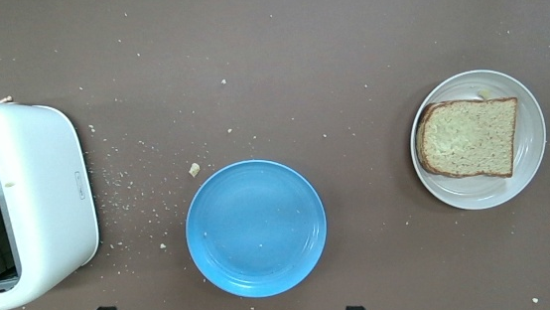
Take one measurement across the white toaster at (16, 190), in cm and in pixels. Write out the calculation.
Actual size ~ 21.6 cm
Edge pixels: (12, 104), (22, 304)
Size in pixels = sqrt((22 - 12)**2 + (304 - 104)**2) = 200 px
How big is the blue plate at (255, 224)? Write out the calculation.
Actual size ~ 19.7 cm
Edge pixels: (207, 277), (305, 179)
Size in pixels = sqrt((305 - 207)**2 + (277 - 179)**2) = 139 px
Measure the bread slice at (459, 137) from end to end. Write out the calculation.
Actual size ~ 14.1 cm
Edge pixels: (416, 137), (513, 137)
Size in pixels = 513 - 416 = 97 px
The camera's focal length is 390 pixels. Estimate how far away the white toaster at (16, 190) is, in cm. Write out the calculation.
Depth = focal length * actual size / size in pixels = 390 * 21.6 / 200 = 42.1 cm
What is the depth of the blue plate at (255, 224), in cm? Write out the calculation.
Depth = focal length * actual size / size in pixels = 390 * 19.7 / 139 = 55.3 cm
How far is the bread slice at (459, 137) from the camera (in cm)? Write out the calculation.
Depth = focal length * actual size / size in pixels = 390 * 14.1 / 97 = 56.7 cm
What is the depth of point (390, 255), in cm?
57.7
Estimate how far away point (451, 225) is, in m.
0.58
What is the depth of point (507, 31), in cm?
55.2
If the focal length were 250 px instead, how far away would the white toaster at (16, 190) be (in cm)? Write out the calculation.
Depth = focal length * actual size / size in pixels = 250 * 21.6 / 200 = 27.0 cm
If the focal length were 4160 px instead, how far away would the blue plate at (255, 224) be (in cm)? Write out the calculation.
Depth = focal length * actual size / size in pixels = 4160 * 19.7 / 139 = 589.6 cm
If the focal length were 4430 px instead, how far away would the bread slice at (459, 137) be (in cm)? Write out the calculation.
Depth = focal length * actual size / size in pixels = 4430 * 14.1 / 97 = 643.9 cm
